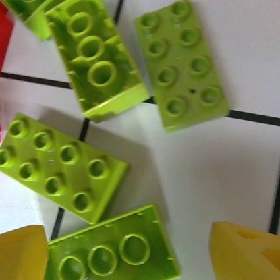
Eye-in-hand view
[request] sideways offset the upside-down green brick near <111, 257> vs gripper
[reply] left by 0.6 cm
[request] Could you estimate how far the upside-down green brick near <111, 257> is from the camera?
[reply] 12.1 cm
